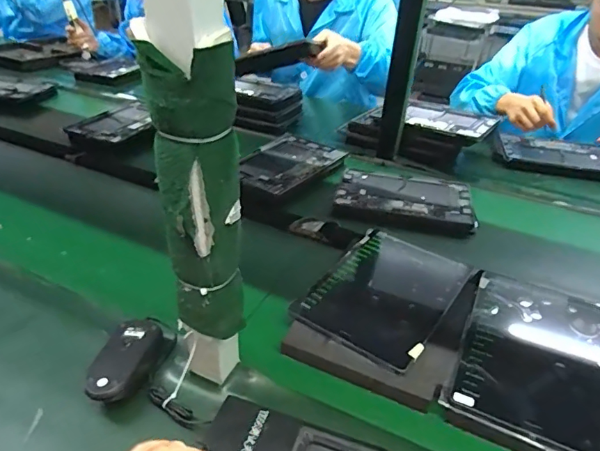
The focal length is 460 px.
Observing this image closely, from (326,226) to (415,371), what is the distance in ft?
1.101

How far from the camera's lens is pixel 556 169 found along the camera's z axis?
1.067 metres

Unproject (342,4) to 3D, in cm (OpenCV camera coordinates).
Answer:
(12.4, -64.4, 137.0)

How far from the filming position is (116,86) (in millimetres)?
1381

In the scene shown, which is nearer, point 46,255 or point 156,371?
point 156,371

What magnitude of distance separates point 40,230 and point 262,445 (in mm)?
554

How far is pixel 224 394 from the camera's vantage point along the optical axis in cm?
49.3

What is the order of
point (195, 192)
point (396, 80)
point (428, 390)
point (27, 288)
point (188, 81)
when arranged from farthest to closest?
point (396, 80) > point (27, 288) > point (428, 390) > point (195, 192) > point (188, 81)

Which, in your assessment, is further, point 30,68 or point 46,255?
point 30,68

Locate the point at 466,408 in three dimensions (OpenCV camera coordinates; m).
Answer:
(0.175, 0.193, 0.478)

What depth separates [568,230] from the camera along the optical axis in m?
0.911

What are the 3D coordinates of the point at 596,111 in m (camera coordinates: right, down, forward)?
(0.771, -0.296, 1.221)

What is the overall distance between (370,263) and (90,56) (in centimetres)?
135.5

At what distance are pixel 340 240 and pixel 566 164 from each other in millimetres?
597

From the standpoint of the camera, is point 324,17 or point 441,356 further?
point 324,17

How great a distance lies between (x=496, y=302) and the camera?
623 mm

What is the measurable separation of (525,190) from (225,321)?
2.632 feet

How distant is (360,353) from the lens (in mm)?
530

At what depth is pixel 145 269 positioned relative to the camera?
774 millimetres

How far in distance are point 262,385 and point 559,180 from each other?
853 millimetres

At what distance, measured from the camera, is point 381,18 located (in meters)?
1.321

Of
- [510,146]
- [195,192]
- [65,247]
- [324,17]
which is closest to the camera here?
[195,192]

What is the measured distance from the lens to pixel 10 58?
151.5 centimetres
